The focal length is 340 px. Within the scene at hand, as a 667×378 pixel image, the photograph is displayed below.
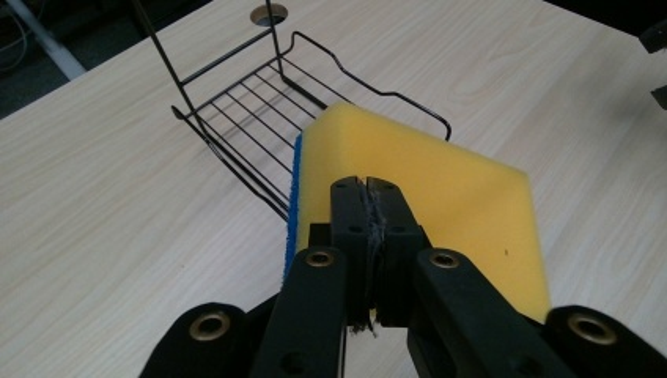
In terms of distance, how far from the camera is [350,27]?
1.380 feet

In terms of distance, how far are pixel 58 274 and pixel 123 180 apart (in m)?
0.093

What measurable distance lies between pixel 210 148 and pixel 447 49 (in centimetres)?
28.8

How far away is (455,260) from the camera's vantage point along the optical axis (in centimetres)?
7.3

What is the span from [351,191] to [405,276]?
3.5 centimetres

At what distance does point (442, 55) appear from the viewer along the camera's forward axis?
38.9 cm

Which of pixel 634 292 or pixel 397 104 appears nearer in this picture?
pixel 634 292

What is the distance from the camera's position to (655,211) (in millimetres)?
286

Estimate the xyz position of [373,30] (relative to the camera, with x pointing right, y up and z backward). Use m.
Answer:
(0.049, 0.193, -0.416)

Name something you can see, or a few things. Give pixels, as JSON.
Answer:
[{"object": "yellow sponge", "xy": [439, 181]}, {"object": "wire rack", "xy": [260, 101]}]

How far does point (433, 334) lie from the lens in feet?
0.234

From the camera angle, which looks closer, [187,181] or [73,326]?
[73,326]

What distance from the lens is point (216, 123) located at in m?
0.350

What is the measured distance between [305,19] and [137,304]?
14.46 inches

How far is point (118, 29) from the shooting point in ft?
4.915

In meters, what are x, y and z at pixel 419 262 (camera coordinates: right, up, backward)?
(0.018, -0.016, -0.073)

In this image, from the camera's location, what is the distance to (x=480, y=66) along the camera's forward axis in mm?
379

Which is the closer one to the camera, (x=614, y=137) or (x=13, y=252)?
(x=13, y=252)
